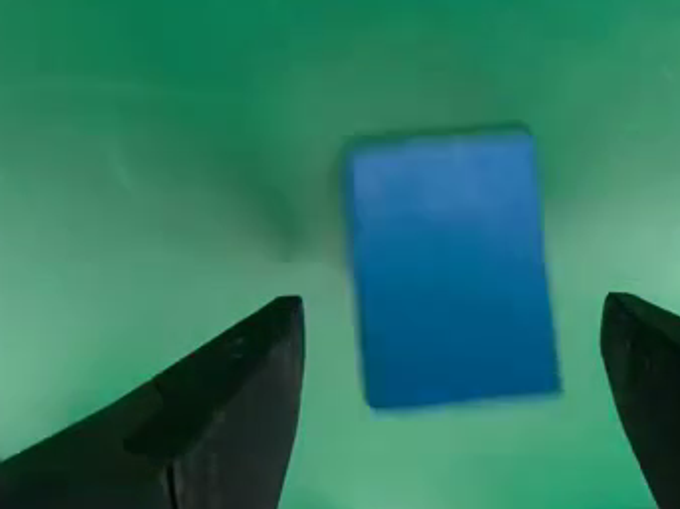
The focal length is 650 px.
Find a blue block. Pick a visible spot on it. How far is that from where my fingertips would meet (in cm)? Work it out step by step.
Where the fingertips would meet: pixel (450, 325), depth ≈ 11.0 cm
Blue block: pixel (450, 265), depth ≈ 9.5 cm
Forward = object depth − fingertip depth = 9.5 − 11.0 = -1.5 cm
Right of the fingertips ≈ -0.1 cm
Down from the fingertips ≈ -1.1 cm
Distance = √(forward² + right² + down²) = √((-1.5)² + (-0.1)² + (-1.1)²) = 1.9 cm
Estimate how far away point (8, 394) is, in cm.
13.6
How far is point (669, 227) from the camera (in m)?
0.120
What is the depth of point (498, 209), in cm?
9.5
